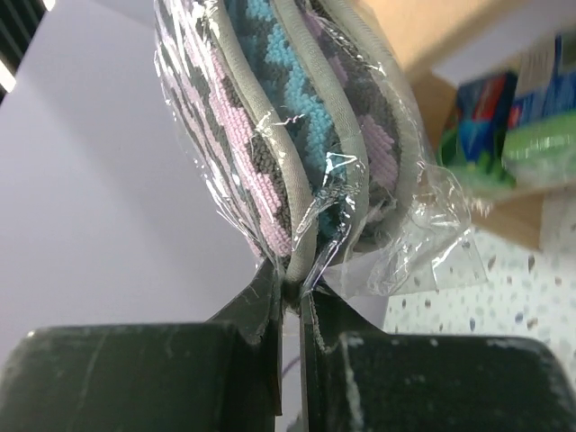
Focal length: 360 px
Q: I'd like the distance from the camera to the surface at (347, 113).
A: around 107 mm
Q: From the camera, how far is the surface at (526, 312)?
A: around 551 mm
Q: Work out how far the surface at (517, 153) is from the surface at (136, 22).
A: around 807 mm
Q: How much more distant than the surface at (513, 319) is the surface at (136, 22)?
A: around 207 mm
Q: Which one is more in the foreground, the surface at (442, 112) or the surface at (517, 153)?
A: the surface at (517, 153)
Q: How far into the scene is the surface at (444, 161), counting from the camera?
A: around 415 mm
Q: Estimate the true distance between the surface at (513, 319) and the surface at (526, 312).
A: around 23 mm
